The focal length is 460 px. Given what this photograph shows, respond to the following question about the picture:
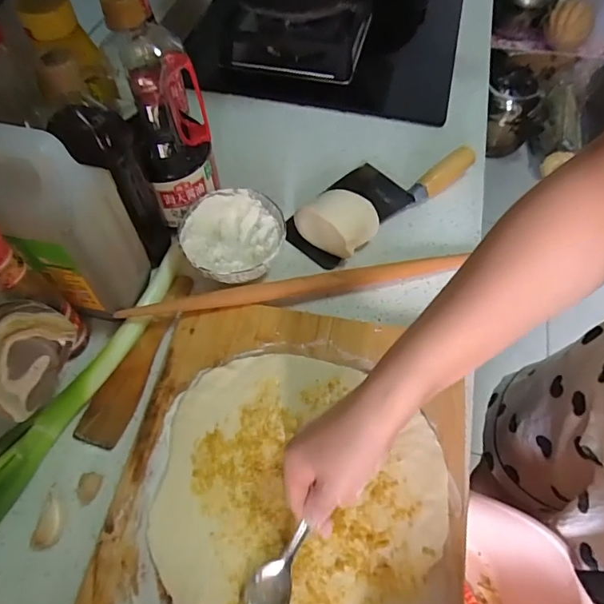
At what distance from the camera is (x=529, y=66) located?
5.771 feet

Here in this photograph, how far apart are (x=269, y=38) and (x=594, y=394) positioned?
68.7cm

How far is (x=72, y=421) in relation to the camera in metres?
0.45

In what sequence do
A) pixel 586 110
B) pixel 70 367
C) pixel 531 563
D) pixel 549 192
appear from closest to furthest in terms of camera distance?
pixel 549 192 < pixel 70 367 < pixel 531 563 < pixel 586 110

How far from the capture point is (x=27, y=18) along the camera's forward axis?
45.1 centimetres

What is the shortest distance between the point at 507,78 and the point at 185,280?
173.3 centimetres

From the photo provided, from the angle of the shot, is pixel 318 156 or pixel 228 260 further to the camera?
pixel 318 156

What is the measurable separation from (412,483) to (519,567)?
0.27 meters

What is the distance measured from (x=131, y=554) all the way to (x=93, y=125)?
1.214 feet

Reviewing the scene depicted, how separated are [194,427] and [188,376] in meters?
0.06

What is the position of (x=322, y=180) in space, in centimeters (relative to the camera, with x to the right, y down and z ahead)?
(2.7, -16.5, 63.1)

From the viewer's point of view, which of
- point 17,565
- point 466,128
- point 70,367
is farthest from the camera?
point 466,128

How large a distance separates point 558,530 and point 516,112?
1631 mm

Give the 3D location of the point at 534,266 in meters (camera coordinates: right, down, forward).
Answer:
(0.151, -0.023, 0.305)

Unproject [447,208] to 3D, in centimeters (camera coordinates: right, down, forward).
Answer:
(18.8, -12.0, 60.2)

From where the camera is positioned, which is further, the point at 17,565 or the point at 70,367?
the point at 70,367

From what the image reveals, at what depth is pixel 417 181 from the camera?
60.9 centimetres

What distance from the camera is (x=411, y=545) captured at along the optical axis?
0.39 m

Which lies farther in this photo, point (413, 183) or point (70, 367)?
point (413, 183)

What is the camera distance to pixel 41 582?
1.270 feet

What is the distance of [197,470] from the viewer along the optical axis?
41.2 centimetres

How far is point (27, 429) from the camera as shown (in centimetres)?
43.4

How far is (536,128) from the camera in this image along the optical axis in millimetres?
1768
